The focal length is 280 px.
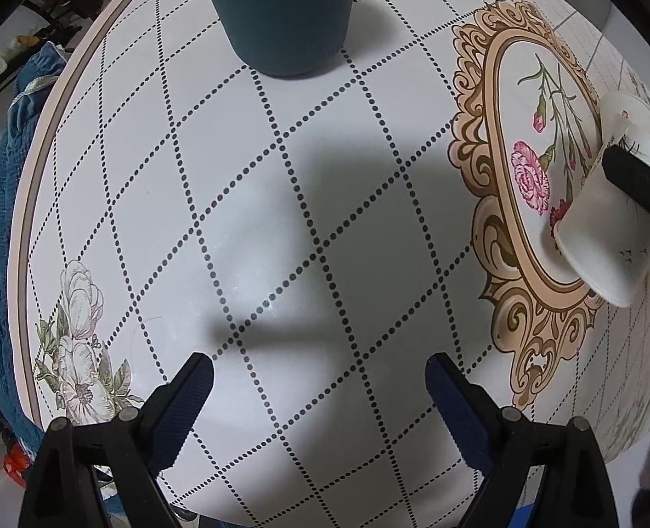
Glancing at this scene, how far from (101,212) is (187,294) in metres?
0.120

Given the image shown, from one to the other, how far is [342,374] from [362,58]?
26.9 centimetres

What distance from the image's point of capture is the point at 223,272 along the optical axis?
200 millimetres

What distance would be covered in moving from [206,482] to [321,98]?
37.4cm

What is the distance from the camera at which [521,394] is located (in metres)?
0.215

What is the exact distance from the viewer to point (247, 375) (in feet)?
0.663

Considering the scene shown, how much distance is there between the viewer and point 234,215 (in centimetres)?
20.0

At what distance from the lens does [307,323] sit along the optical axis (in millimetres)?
204

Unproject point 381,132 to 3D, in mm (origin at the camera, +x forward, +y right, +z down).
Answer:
(203, 45, -104)

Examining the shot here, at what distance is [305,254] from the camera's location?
20.3 cm

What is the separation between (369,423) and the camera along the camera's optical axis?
8.17 inches

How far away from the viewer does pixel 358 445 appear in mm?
207

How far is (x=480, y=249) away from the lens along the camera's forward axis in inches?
8.20

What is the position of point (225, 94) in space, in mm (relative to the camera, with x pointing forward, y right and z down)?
(197, -82, -144)

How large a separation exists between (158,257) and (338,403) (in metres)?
0.186

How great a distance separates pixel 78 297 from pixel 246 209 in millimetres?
194

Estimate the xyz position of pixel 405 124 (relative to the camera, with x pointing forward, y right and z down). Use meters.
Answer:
(0.203, 0.066, -0.114)

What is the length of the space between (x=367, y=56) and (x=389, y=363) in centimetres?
26.3
